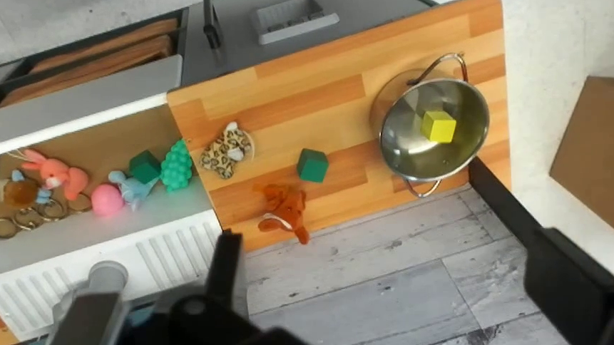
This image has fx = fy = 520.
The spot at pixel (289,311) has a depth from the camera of 61.9 centimetres.
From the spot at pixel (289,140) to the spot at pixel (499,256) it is 28.1 centimetres.
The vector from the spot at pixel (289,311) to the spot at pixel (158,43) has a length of 45.1 centimetres.
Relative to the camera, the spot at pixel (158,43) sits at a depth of 79.9 centimetres.
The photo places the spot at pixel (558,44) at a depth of 126.6 centimetres.
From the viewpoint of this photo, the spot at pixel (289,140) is 62.9 centimetres away.
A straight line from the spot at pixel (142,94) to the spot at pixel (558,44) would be 104.9 centimetres long.
